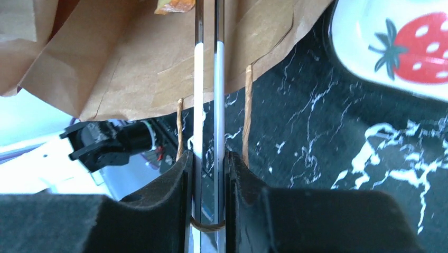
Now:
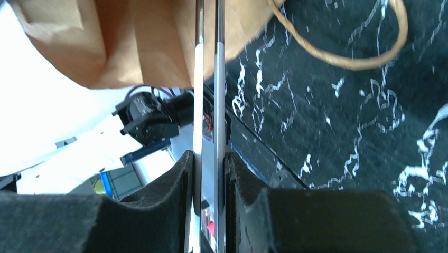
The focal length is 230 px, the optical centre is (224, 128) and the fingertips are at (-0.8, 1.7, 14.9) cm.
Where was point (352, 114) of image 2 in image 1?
[288, 167]
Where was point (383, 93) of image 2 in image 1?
[309, 157]
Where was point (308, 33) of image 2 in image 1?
[263, 104]
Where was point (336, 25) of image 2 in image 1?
[283, 105]
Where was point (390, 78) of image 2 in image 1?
[314, 148]
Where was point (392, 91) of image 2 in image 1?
[314, 156]
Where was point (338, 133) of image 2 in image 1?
[277, 179]
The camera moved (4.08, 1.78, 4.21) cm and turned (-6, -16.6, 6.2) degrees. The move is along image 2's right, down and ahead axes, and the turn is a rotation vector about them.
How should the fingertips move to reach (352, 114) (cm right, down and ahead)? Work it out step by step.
In image 1: (288, 167)
Lens distortion: small
Without the rotation = (288, 167) rotated by (6, 16.6, -6.2) degrees = (370, 134)
Shift in y = 134 - 114 = 20 px
Pixels from centre = 134 - 128 = 6 px
Depth = (focal length * move down - pixels from centre * move ahead) / shift = (230 * 1.78 - 6 * 4.21) / 20 = (409.4 - 25.26) / 20 = 384.14 / 20 = 19.2 cm
Right of the camera ≈ 10.8 cm
Down from the camera ≈ -1.3 cm
From the fingertips = (right, down, depth) - fingertips = (10.8, -1.3, 19.2) - (-0.8, 1.7, 14.9) = (11.6, -3.0, 4.3) cm
Between the fingers? no
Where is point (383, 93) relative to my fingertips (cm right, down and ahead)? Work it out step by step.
In image 1: (309, 157)
Lens distortion: small
Without the rotation = (309, 157) rotated by (6, 16.6, -6.2) degrees = (398, 121)
Shift in y = 121 - 93 = 28 px
Pixels from centre = 121 - 128 = -7 px
Depth = (focal length * move down - pixels from centre * move ahead) / shift = (230 * 1.78 - (-7) * 4.21) / 28 = (409.4 - (-29.47)) / 28 = 438.87 / 28 = 15.7 cm
Right of the camera ≈ 11.1 cm
Down from the camera ≈ -2.5 cm
From the fingertips = (right, down, depth) - fingertips = (11.1, -2.5, 15.7) - (-0.8, 1.7, 14.9) = (11.9, -4.2, 0.8) cm
Between the fingers? no
